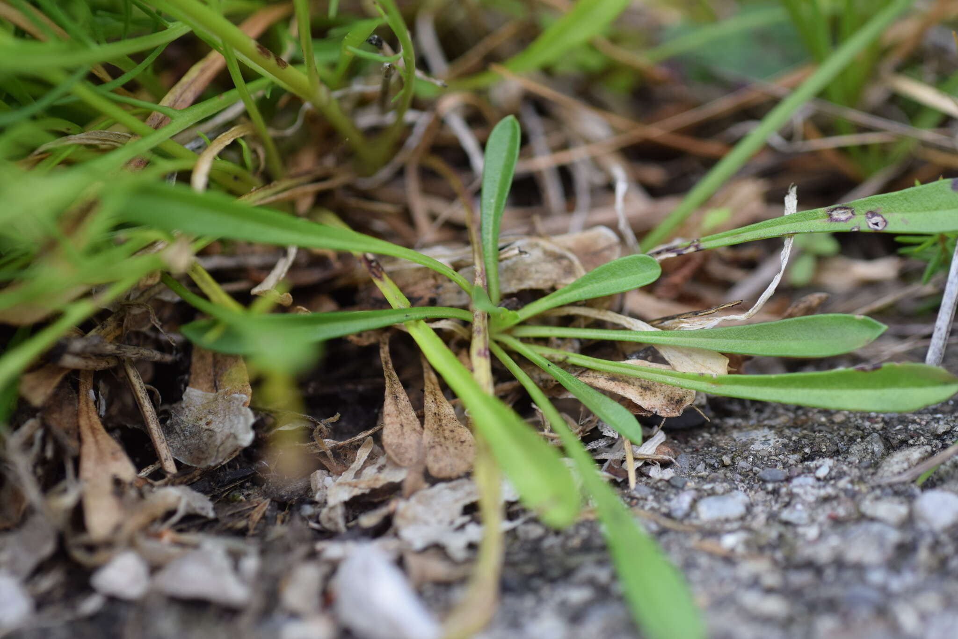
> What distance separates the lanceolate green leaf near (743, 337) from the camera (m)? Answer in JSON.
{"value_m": 0.114}
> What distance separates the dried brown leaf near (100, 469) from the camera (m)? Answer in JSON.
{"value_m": 0.100}
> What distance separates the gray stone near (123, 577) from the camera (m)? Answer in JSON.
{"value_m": 0.090}
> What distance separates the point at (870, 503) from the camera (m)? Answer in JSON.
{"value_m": 0.098}
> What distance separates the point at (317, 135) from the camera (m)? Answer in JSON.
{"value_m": 0.148}
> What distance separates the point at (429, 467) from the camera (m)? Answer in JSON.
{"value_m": 0.107}
